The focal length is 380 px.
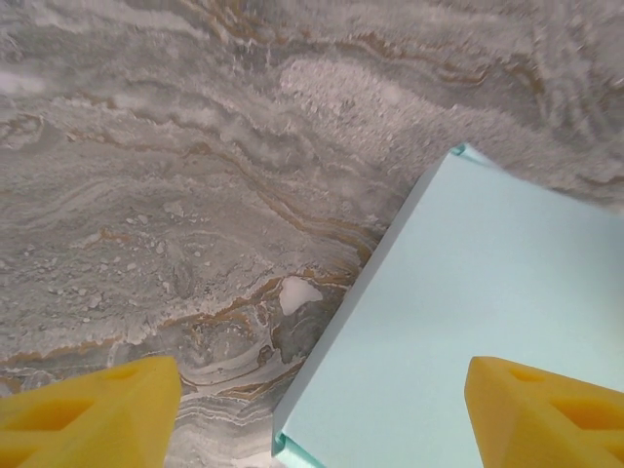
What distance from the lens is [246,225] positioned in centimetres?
19.8

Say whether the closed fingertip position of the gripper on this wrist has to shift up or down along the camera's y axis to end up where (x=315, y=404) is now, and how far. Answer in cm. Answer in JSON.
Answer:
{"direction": "down", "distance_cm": 3.2}

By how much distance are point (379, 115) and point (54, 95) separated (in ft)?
0.565

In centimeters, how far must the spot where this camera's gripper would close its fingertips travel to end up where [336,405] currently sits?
6.6

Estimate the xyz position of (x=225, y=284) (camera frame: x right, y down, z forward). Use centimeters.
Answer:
(-4.6, 2.5, 19.2)

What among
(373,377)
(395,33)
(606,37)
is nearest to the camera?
(373,377)

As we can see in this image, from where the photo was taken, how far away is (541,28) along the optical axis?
0.248 metres

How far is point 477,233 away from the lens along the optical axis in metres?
0.163

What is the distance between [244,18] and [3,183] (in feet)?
0.497

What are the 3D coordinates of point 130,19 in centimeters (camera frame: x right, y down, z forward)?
(-10.1, -11.6, 20.5)

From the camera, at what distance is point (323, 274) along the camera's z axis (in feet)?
0.658

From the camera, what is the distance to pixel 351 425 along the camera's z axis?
0.486ft

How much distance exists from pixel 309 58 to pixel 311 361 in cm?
16.5

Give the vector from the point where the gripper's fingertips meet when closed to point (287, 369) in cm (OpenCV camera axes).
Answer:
(-1.6, 3.2, 9.7)

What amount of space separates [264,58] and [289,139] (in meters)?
0.049

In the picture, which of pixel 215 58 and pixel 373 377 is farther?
pixel 215 58

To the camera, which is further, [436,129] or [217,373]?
[436,129]

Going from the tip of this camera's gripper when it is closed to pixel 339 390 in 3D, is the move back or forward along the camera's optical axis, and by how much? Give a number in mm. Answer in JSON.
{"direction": "forward", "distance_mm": 58}

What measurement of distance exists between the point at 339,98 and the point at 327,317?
12.2 cm

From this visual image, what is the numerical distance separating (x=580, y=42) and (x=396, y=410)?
26.4 centimetres

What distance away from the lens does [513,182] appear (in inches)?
6.61

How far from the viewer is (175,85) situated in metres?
0.204

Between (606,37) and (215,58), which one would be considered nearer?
(215,58)

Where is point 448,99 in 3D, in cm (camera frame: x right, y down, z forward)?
(7.9, -8.1, 22.9)

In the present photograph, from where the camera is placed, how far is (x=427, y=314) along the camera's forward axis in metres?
0.155

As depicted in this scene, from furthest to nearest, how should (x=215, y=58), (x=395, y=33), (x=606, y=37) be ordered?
1. (x=606, y=37)
2. (x=395, y=33)
3. (x=215, y=58)

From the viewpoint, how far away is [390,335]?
0.507 ft
